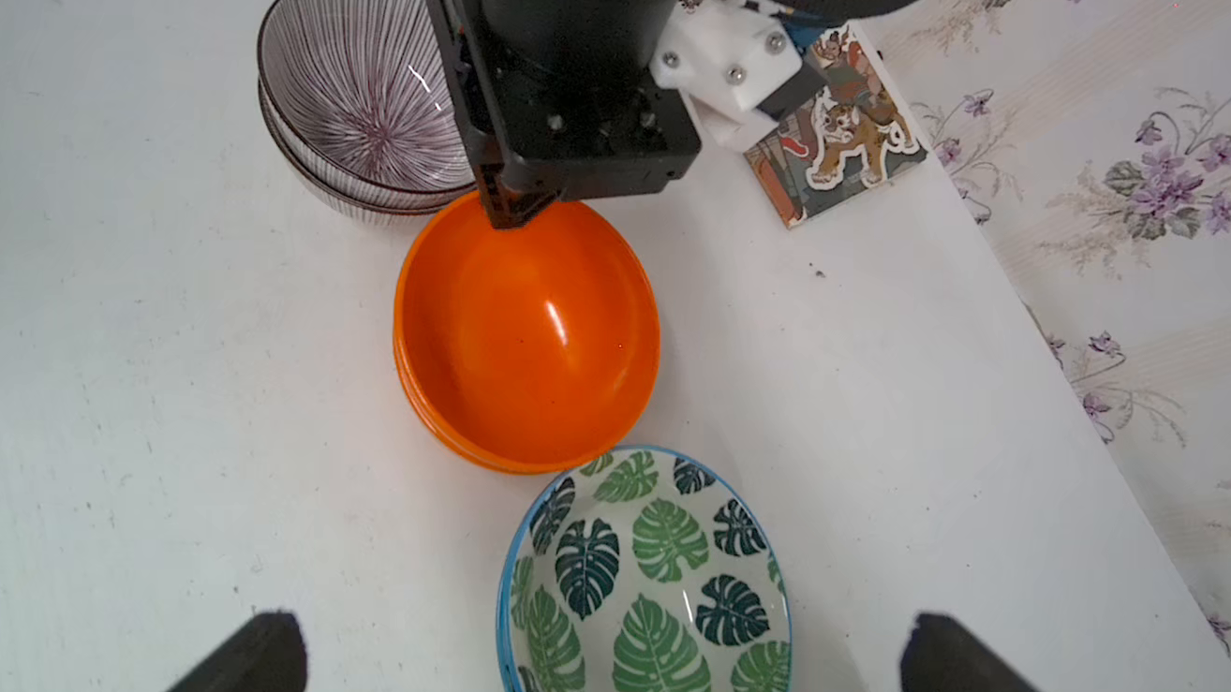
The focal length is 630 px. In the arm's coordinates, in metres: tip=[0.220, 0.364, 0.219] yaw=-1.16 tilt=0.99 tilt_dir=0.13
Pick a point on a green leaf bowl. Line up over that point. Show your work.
Green leaf bowl: at (643, 606)
Where the gripper would land: (403, 634)
Gap right in the picture ≈ 0.102 m
Gap up in the picture ≈ 0.012 m
Picture right, in the arm's axes = (cos(yaw), sin(yaw)) = (cos(-1.16), sin(-1.16)) = (0.399, -0.917)
Picture up, in the arm's axes = (-sin(yaw), cos(yaw)) = (0.917, 0.399)
Move = gap right × picture right + gap up × picture up = 0.102 × (0.399, -0.917) + 0.012 × (0.917, 0.399) = (0.052, -0.089) m
Goal = tip + move = (0.220, 0.364) + (0.052, -0.089) = (0.272, 0.275) m
Distance to move = √(0.052² + (-0.089)²) = 0.103 m
Lined up already (within 0.02 m)? 0.103 ≥ 0.02, so no
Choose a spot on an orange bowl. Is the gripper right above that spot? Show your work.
Orange bowl: at (524, 309)
Where the gripper would land: (403, 634)
Gap right in the picture ≈ 0.034 m
Gap up in the picture ≈ 0.133 m
Picture right, in the arm's axes = (cos(yaw), sin(yaw)) = (cos(-1.16), sin(-1.16)) = (0.399, -0.917)
Picture up, in the arm's axes = (-sin(yaw), cos(yaw)) = (0.917, 0.399)
Move = gap right × picture right + gap up × picture up = 0.034 × (0.399, -0.917) + 0.133 × (0.917, 0.399) = (0.136, 0.022) m
Goal = tip + move = (0.220, 0.364) + (0.136, 0.022) = (0.356, 0.386) m
Distance to move = √(0.136² + 0.022²) = 0.138 m
Lined up (within 0.02 m)? 0.138 ≥ 0.02, so no
